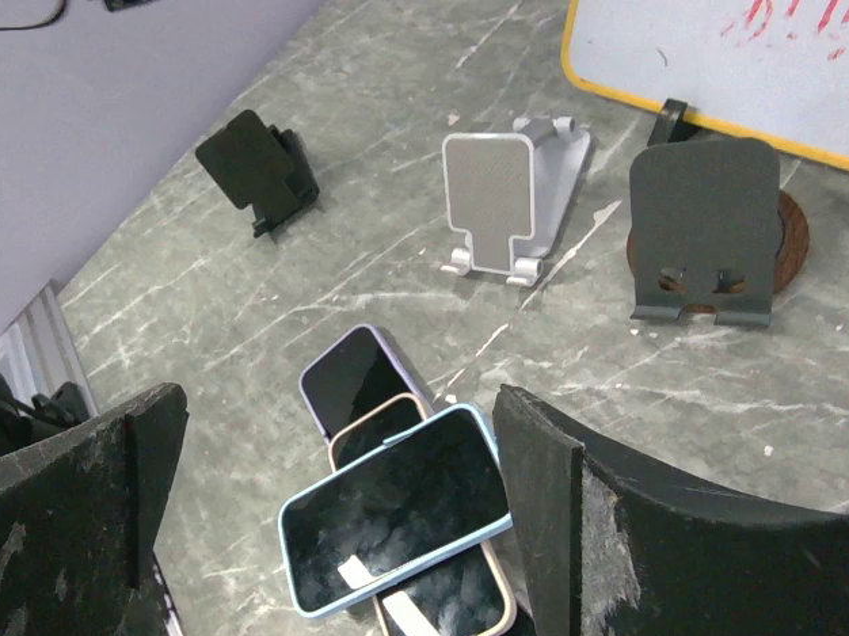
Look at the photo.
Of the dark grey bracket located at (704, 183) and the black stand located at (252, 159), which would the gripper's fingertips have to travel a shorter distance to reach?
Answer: dark grey bracket
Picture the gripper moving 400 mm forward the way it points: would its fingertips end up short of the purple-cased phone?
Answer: No.
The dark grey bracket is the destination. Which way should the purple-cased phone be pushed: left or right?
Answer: right
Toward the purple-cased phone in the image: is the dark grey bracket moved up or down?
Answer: down
